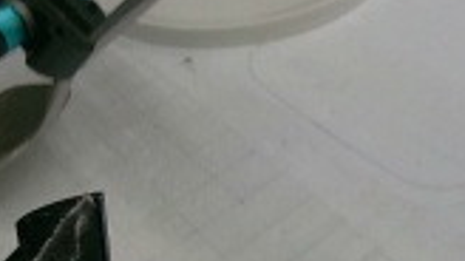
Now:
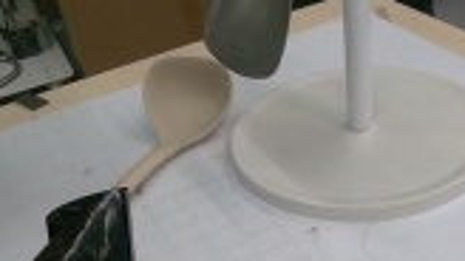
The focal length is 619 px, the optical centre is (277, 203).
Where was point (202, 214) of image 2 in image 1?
hidden
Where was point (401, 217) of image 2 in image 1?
[292, 35]
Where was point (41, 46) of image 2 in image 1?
out of view
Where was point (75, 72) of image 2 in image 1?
out of view
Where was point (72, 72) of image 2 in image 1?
out of view
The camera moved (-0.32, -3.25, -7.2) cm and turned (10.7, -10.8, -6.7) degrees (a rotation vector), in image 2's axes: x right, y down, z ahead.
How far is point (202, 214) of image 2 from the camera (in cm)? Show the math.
In image 1: hidden, so can't triangulate
Depth by eye ≈ 44.5 cm
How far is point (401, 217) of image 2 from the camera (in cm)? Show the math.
In image 1: (292, 35)
Lens distortion: small
Without the rotation = (292, 35) rotated by (-10.7, 10.8, 6.7) degrees = (421, 162)
Shift in y = 162 - 217 = -55 px
Pixels from centre = 162 - 203 = -41 px
Depth = (focal length · move down - pixels from centre · move ahead) / shift = (619 · (-3.25) - (-41) · (-7.2)) / (-55) = (-2011.75 - 295.2) / (-55) = -2306.95 / (-55) = 41.9 cm
